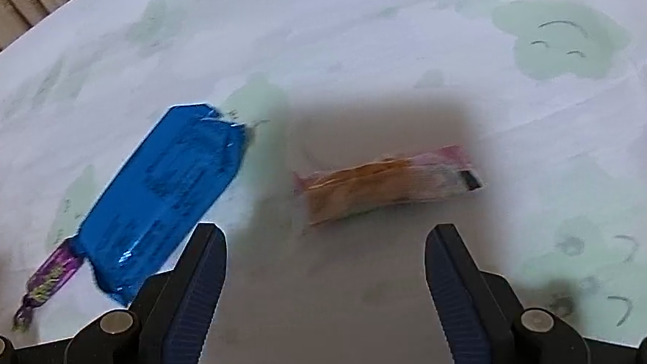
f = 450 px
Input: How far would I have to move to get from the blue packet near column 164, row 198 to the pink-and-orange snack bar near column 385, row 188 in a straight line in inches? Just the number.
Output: 3.6
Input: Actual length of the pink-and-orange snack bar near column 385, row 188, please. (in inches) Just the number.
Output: 2.3
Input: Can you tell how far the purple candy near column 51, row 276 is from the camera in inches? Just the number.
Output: 7.6
